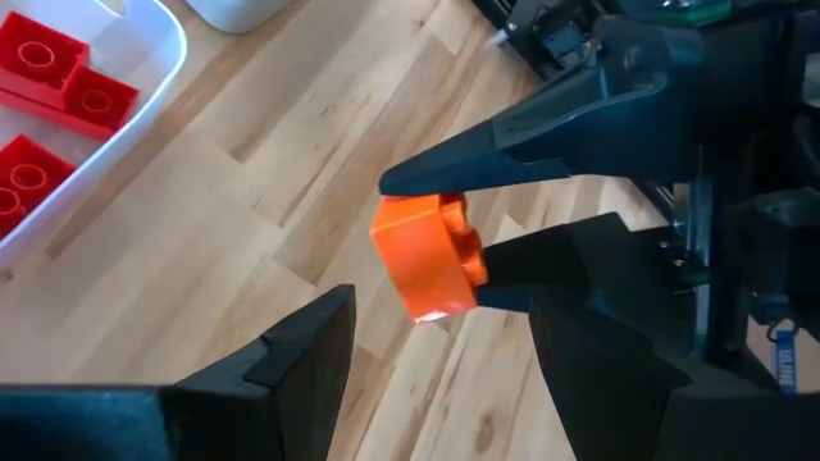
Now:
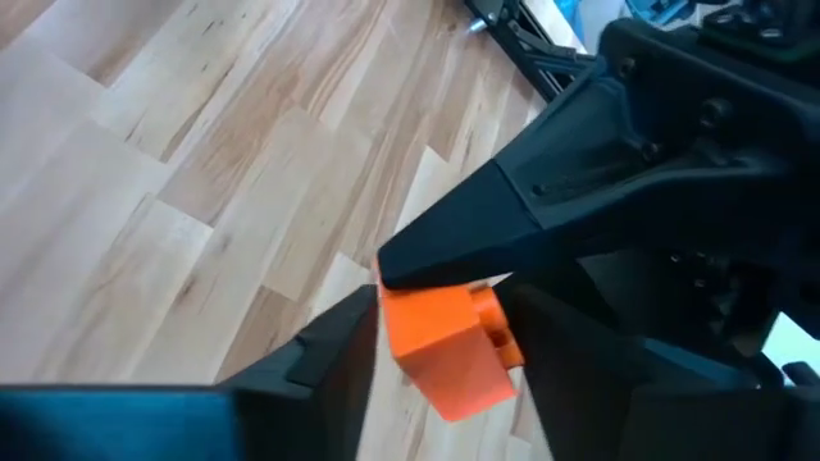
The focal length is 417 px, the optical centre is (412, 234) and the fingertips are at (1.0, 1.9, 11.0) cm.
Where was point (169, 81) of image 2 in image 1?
[290, 158]
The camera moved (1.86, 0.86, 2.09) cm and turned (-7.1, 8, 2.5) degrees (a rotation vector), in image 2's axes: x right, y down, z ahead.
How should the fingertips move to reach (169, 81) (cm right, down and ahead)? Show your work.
Same point in image 1: (290, 158)
Lens distortion: small
Corrected for the turn = (290, 158) rotated by (7.1, -8, -2.5) degrees = (214, 105)
Parallax in x = 214 − 169 = 45 px
Pixels from centre = 214 − 412 = -198 px
Depth = (focal length × move right − pixels from centre × move ahead) ÷ parallax = (417 × 1.86 − (-198) × 2.09) ÷ 45 = (775.62 − (-413.82)) ÷ 45 = 1189.44 ÷ 45 = 26.4 cm
Right of the camera ≈ -15.6 cm
Down from the camera ≈ -9.8 cm
Offset = (right, down, depth) − fingertips = (-15.6, -9.8, 26.4) − (1.0, 1.9, 11.0) = (-16.6, -11.7, 15.4) cm
Would the fingertips close on that exact spot? no
